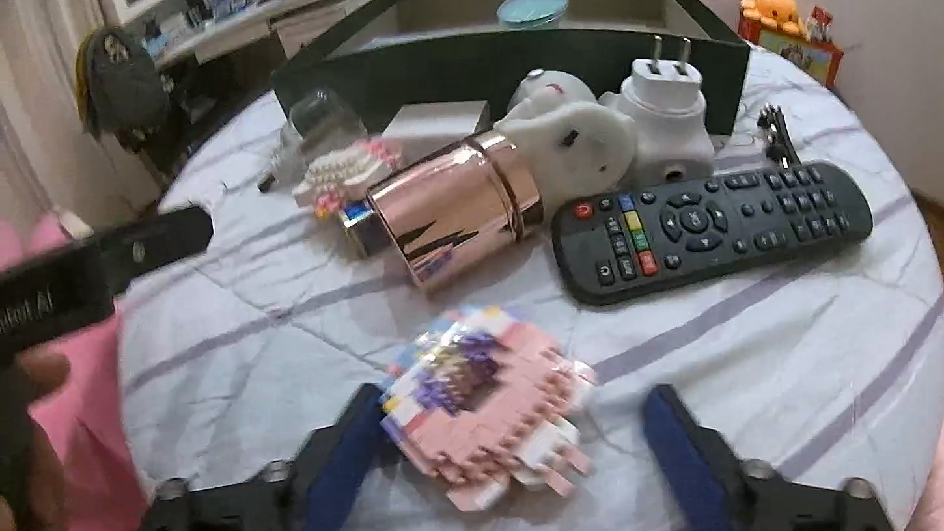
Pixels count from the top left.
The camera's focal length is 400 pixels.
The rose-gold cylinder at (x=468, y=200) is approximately 5.1 centimeters in width.
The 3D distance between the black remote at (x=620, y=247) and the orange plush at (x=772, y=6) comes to 121.3 centimeters.
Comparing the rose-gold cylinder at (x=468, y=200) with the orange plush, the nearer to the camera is the rose-gold cylinder.
